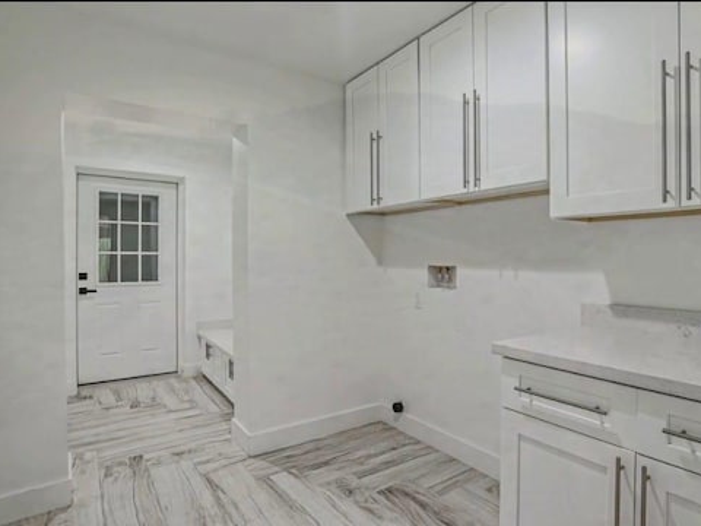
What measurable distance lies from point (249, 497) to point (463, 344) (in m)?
1.01

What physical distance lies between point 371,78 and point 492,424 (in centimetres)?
148

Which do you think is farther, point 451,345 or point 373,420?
point 373,420

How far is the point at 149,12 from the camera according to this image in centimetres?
34

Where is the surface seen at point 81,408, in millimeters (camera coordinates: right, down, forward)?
(-1550, 839, 2654)

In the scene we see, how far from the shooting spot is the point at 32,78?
4.62 ft

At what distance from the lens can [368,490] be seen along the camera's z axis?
1.68 metres

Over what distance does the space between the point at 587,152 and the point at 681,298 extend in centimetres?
49

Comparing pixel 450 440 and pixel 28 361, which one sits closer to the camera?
pixel 28 361

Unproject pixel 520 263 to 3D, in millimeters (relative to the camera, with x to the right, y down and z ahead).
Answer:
(629, 3, 1618)

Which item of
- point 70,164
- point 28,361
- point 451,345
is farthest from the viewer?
point 70,164

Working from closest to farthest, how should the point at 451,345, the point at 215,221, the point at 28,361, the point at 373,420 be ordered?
the point at 28,361 < the point at 451,345 < the point at 373,420 < the point at 215,221

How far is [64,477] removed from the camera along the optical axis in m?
1.61

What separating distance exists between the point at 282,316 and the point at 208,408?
3.31 ft

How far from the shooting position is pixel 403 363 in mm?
2201

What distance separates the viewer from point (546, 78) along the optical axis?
114 cm

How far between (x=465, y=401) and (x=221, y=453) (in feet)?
3.62

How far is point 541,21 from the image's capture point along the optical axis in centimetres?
113

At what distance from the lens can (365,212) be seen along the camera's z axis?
2173 mm

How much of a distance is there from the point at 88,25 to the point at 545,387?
1065 mm

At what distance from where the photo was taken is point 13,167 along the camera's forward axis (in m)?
1.45

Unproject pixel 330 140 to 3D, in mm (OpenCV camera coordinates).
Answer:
(-91, -580, 2134)

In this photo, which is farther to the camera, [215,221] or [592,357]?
[215,221]
